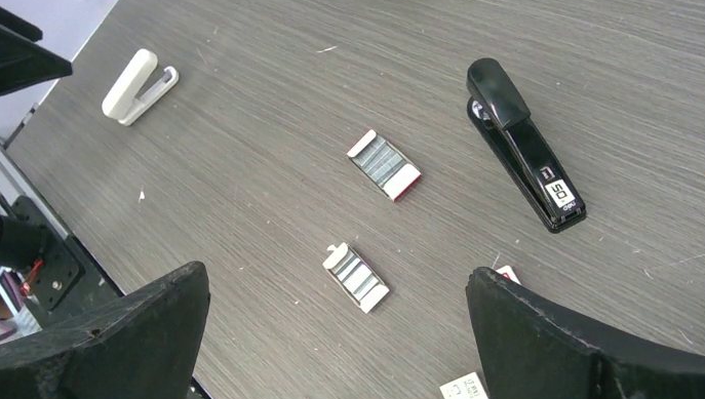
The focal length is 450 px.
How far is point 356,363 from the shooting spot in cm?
38.7

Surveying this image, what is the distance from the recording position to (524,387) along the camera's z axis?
0.331 ft

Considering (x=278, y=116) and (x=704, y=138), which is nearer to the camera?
(x=704, y=138)

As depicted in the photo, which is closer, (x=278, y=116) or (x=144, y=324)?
(x=144, y=324)

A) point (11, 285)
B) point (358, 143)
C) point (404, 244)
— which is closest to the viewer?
point (404, 244)

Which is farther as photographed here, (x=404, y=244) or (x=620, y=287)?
(x=404, y=244)

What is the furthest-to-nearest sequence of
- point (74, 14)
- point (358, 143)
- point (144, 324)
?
point (74, 14) → point (358, 143) → point (144, 324)

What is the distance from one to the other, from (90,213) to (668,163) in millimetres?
641

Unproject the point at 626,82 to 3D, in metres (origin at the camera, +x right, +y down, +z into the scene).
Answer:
(0.237, -0.101, 0.390)

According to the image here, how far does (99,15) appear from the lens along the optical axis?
2.428 ft

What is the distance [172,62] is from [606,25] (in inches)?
20.81

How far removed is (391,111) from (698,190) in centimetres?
27.0

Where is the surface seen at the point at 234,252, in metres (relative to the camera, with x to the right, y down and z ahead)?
(-0.127, 0.058, 0.475)

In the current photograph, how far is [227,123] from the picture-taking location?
54.5 centimetres

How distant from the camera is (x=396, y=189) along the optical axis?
1.364 feet

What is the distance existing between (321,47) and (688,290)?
1.405 ft

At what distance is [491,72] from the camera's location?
1.188ft

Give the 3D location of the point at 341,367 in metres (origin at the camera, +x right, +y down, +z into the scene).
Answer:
(-0.010, 0.151, 0.391)

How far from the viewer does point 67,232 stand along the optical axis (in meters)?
0.584

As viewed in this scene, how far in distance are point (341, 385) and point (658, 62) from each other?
15.42 inches

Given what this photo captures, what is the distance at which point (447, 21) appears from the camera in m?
0.479

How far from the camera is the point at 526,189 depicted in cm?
37.8

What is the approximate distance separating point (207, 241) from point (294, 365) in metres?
0.175
